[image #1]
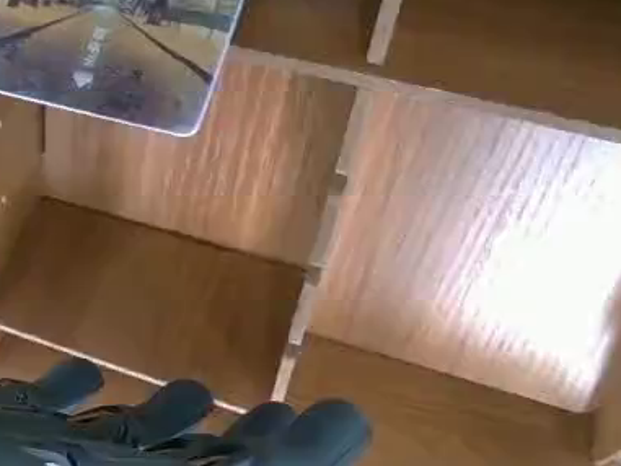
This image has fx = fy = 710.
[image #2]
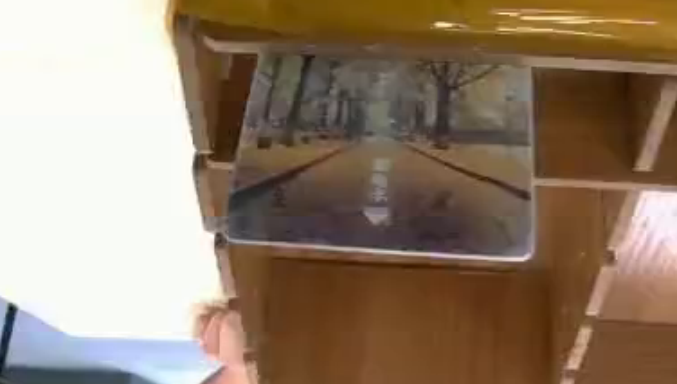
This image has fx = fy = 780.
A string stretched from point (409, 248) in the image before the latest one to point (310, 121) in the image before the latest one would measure 54 mm.
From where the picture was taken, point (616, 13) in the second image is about 141 mm away.
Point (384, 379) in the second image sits 244 mm from the camera.
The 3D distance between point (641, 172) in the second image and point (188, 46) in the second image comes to 97 mm.
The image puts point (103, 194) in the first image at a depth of 238 mm.
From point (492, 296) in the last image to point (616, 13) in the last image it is 132 mm.
